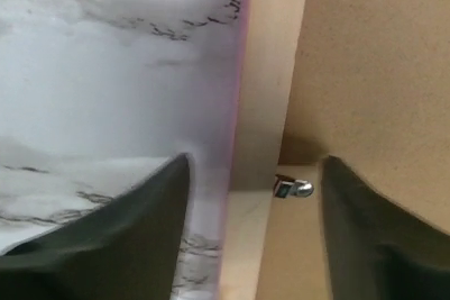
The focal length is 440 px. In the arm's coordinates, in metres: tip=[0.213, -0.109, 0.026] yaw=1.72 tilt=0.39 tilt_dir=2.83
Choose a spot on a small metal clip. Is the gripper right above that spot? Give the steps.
Small metal clip: pixel (286, 187)
Going straight down, the gripper lands at: (259, 168)
Gap right in the image: about 0.011 m
Gap up in the image: about -0.015 m
Image right, in the arm's axes = (cos(yaw), sin(yaw)) = (cos(1.72), sin(1.72)) = (-0.149, 0.989)
Image up, in the arm's axes = (-sin(yaw), cos(yaw)) = (-0.989, -0.149)
Move = gap right * image right + gap up * image up = 0.011 * (-0.149, 0.989) + (-0.015) * (-0.989, -0.149) = (0.013, 0.013) m
Goal = tip + move = (0.213, -0.109) + (0.013, 0.013) = (0.226, -0.096) m
Length of the move = sqrt(0.013^2 + 0.013^2) = 0.018 m
Lined up (within 0.02 m)? 0.018 < 0.02, so yes
